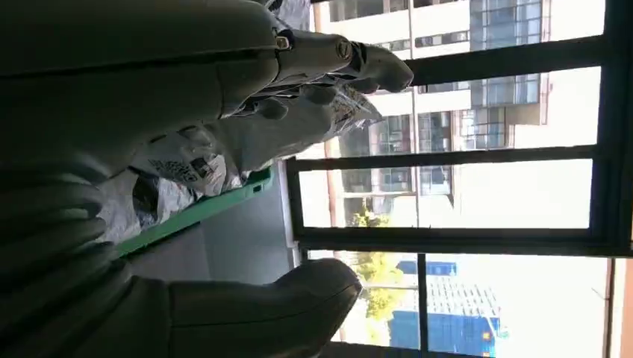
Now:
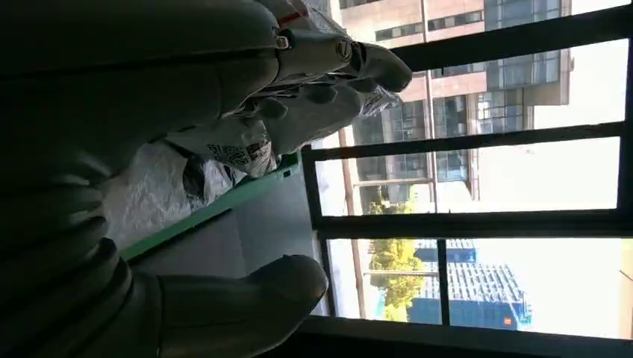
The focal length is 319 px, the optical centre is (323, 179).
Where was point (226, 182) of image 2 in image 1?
[185, 197]
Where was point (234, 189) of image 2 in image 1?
[196, 204]
